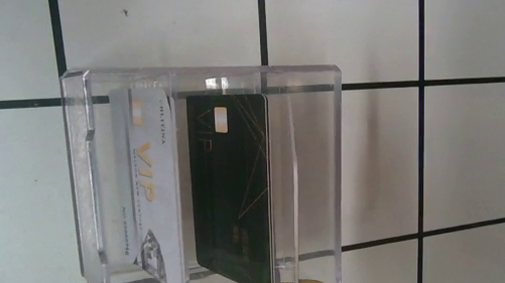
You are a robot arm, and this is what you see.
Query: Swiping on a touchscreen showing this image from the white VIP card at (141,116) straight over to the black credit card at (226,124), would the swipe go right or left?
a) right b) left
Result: a)
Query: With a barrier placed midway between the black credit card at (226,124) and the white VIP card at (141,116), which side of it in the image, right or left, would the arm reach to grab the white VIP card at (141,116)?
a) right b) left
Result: b)
